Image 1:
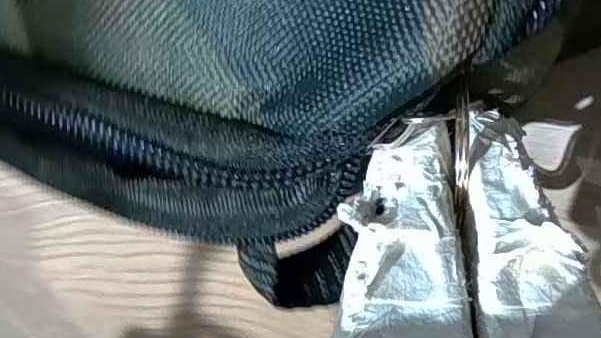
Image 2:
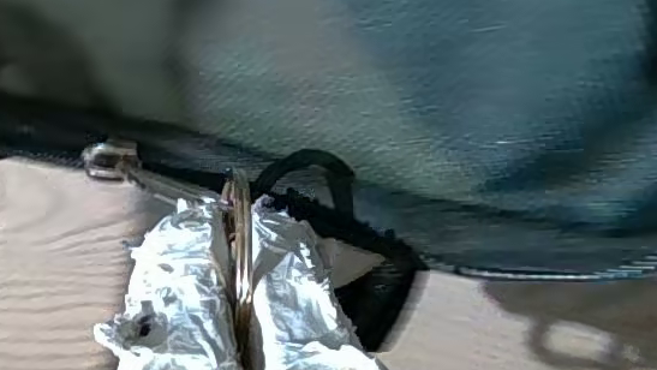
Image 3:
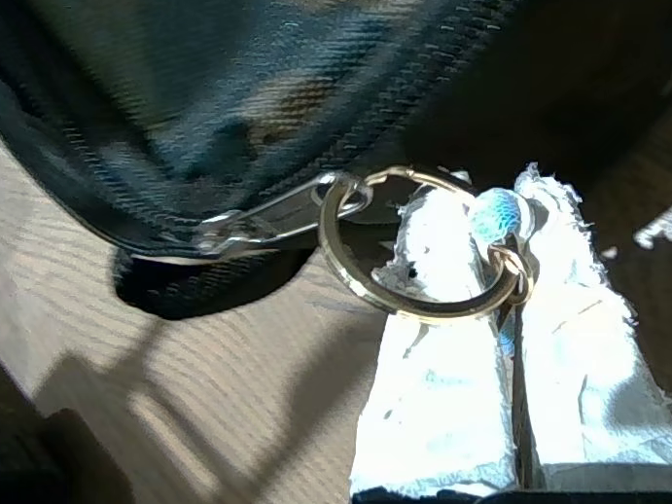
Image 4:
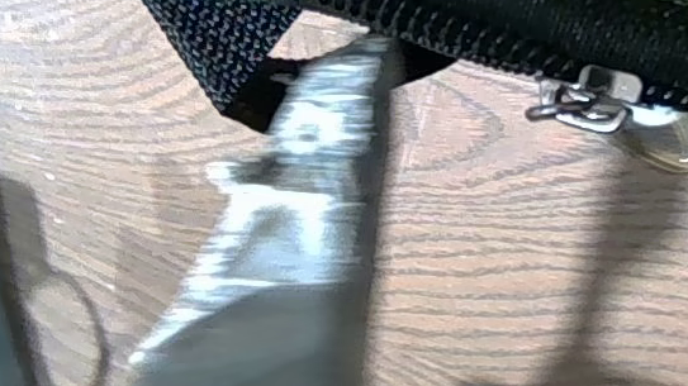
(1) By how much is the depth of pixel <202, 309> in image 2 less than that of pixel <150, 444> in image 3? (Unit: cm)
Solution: 26.8 cm
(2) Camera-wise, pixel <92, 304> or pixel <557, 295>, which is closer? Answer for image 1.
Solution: Pixel <557, 295>
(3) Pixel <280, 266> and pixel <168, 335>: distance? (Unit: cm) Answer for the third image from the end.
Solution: About 2.4 cm
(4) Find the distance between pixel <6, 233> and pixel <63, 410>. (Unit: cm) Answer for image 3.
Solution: About 12.3 cm
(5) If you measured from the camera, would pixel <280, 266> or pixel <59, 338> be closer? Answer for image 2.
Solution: Pixel <280, 266>
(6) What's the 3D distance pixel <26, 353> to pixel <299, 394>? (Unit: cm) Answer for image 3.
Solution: About 20.5 cm
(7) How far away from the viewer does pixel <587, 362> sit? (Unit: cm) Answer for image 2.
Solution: About 30.5 cm
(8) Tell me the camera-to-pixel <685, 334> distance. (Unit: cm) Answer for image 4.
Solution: About 27.0 cm
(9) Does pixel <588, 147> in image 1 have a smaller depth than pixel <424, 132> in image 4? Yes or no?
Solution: Yes
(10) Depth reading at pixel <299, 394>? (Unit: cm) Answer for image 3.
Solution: About 32.4 cm
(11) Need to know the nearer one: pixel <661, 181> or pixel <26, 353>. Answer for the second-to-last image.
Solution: Pixel <661, 181>
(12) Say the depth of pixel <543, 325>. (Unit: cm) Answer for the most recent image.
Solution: About 30.5 cm
